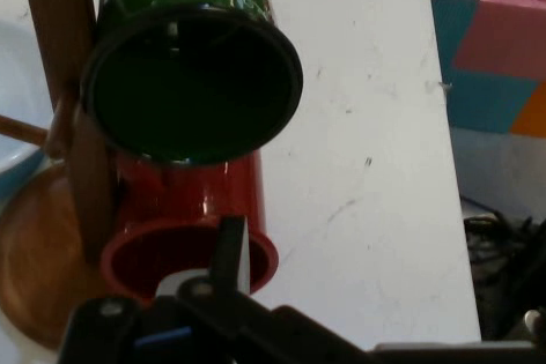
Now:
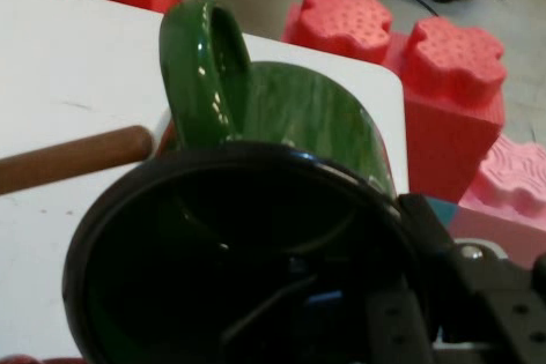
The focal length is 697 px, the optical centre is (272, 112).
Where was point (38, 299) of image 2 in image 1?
hidden
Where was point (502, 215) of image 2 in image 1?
[521, 3]
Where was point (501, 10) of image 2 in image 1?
out of view
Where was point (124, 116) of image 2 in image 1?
out of view
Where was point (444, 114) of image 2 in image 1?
out of view
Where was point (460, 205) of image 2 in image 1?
out of view
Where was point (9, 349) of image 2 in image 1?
hidden
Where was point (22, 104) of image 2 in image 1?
out of view
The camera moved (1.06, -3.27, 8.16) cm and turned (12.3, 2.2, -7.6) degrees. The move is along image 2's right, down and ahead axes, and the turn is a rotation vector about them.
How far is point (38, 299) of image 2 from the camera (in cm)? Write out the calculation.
Same point in image 1: hidden, so can't triangulate
Depth by eye ≈ 46.7 cm
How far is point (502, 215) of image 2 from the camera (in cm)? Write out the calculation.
Same point in image 1: (521, 3)
Lens distortion: small
Corrected for the turn = (521, 3) rotated by (-12.3, -2.2, 7.6) degrees = (492, 185)
Shift in y = 185 - 215 = -30 px
Pixels from centre = 185 - 112 = 73 px
Depth = (focal length × move down - pixels from centre × move ahead) / shift = (697 × (-3.27) - 73 × 8.16) / (-30) = (-2279.19 - 595.68) / (-30) = -2874.87 / (-30) = 95.8 cm
